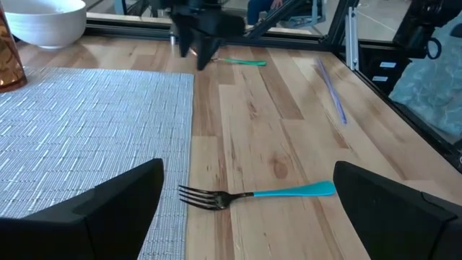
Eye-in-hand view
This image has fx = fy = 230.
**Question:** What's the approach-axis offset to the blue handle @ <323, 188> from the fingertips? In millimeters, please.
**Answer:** 134 millimeters in the pointing direction.

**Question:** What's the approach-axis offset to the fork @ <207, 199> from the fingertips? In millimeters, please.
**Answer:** 106 millimeters in the pointing direction.

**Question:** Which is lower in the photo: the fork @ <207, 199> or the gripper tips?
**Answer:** In the photo, the fork @ <207, 199> appears lower than the gripper tips.

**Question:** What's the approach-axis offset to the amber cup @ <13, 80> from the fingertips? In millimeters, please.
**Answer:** 253 millimeters in the pointing direction.

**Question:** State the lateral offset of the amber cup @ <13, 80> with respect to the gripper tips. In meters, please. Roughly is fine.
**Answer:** It's 0.34 meters left.

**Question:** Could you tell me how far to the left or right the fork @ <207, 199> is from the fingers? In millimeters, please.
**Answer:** 37 millimeters left to line up with the fork @ <207, 199>.

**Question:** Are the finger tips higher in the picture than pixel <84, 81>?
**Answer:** No.

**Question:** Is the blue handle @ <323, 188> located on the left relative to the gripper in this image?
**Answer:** No.

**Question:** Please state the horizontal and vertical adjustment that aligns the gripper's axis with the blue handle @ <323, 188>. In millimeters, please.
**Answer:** The alignment correction needed for the blue handle @ <323, 188> in the tool frame is 93 millimeters right and 96 millimeters down.

